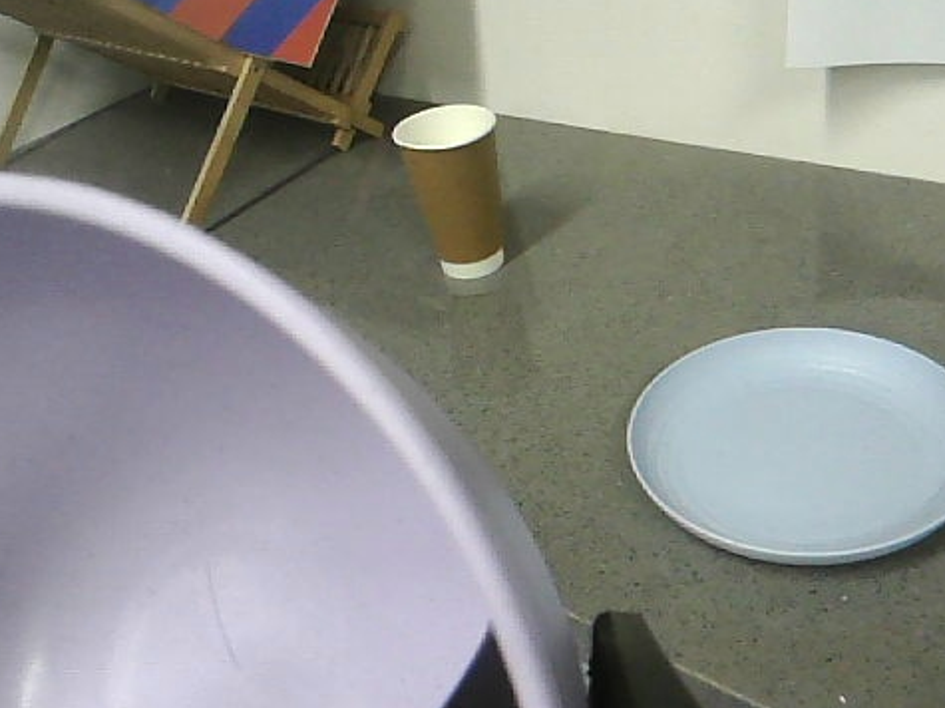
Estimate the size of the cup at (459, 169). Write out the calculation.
Real span ≈ 14.8 cm
Endpoints: (436, 108), (497, 268)
Span in the image = √((497 - 436)² + (268 - 108)²) = 171 px
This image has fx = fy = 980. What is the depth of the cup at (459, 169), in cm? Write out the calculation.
Depth = focal length × real span / span in the image = 980 × 14.8 / 171 = 84.8 cm
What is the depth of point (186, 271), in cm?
12.3
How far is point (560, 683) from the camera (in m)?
0.09
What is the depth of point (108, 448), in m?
0.15
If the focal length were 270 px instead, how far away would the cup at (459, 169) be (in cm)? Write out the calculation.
Depth = focal length × real span / span in the image = 270 × 14.8 / 171 = 23.4 cm
